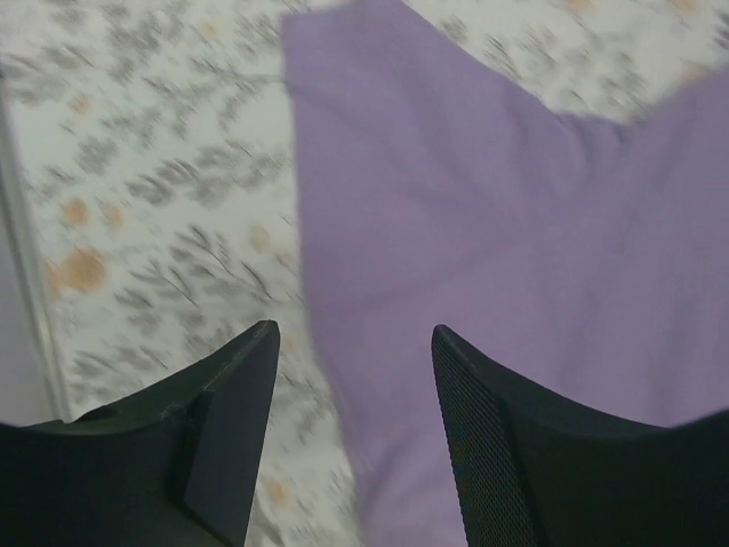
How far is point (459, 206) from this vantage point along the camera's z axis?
0.271 m

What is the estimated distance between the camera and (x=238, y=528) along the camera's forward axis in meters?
0.103

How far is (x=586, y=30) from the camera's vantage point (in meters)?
0.263

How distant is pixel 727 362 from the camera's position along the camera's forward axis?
0.859ft

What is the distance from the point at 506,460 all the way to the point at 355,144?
9.06 inches

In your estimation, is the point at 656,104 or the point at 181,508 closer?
the point at 181,508

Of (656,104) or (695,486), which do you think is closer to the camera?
(695,486)

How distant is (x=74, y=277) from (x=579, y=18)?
1.161 feet

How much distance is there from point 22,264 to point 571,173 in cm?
36.3

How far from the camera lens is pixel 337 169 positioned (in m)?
0.276

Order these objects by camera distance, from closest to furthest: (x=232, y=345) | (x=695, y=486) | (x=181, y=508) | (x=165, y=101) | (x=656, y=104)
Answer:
(x=695, y=486) → (x=181, y=508) → (x=232, y=345) → (x=656, y=104) → (x=165, y=101)

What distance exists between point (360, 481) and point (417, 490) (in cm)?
3.6

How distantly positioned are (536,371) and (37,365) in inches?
12.98

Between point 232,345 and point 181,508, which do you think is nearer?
point 181,508

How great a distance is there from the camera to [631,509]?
0.153 feet

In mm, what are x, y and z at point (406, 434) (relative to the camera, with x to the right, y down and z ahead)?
(26, 99, 277)

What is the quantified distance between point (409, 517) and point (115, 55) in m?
0.350

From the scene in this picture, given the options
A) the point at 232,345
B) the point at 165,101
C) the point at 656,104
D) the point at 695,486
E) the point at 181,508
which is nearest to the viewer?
the point at 695,486

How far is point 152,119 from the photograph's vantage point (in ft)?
0.933

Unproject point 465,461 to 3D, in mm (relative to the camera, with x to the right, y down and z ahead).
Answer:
(23, 43, 102)

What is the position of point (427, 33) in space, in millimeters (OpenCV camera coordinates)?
(38, -144, 270)

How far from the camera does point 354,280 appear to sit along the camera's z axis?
277 millimetres

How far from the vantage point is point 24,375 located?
0.985ft
